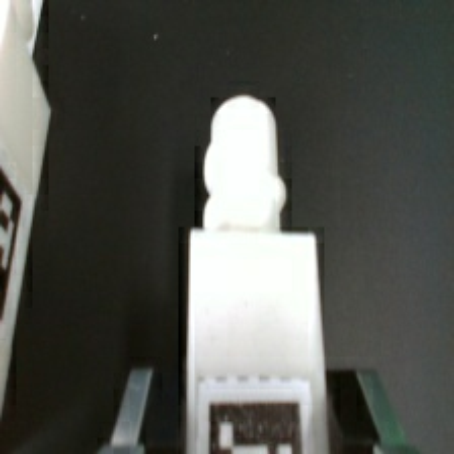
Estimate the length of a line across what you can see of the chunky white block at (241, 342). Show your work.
Physical size ≈ 2.6 cm
Edge pixels: (189, 342), (321, 342)
Size in pixels = 321 - 189 = 132 px
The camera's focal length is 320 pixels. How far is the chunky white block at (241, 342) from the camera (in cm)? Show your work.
Depth = focal length · physical size / size in pixels = 320 · 2.6 / 132 = 6.3 cm
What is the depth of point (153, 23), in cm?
12.0
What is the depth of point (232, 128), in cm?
7.7
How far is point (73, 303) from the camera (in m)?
0.094
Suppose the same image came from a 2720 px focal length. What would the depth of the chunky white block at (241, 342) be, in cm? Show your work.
Depth = focal length · physical size / size in pixels = 2720 · 2.6 / 132 = 53.6 cm
